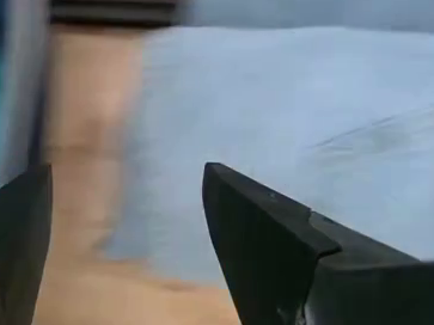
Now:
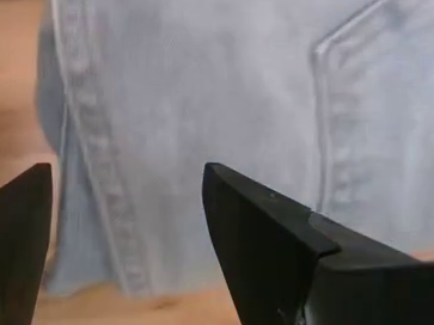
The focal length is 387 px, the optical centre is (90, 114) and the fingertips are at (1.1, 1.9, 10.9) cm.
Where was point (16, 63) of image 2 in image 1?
[116, 89]
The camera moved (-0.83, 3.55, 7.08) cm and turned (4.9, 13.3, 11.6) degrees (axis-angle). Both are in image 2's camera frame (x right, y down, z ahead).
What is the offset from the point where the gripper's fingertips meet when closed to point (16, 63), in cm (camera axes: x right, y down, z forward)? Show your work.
In image 1: (116, 89)
Lens distortion: small
Without the rotation = (116, 89) rotated by (-4.9, -13.3, -11.6) degrees = (24, 126)
Disparity in y = 126 − 63 = 63 px
Pixels from centre = 126 − 114 = 12 px
Depth = (focal length × move down − pixels from centre × move ahead) / disparity = (387 × 3.55 − 12 × 7.08) / 63 = (1373.85 − 84.96) / 63 = 1288.89 / 63 = 20.5 cm
Right of the camera = (x − centre x) × depth / focal length = (16 − 90) × 20.5 / 387 = -3.9 cm
Down from the camera = (y − centre y) × depth / focal length = (63 − 114) × 20.5 / 387 = -2.7 cm
From the fingertips = (right, down, depth) − fingertips = (-3.9, -2.7, 20.5) − (1.1, 1.9, 10.9) = (-5.0, -4.6, 9.6) cm
Would the fingertips close on that exact spot? no
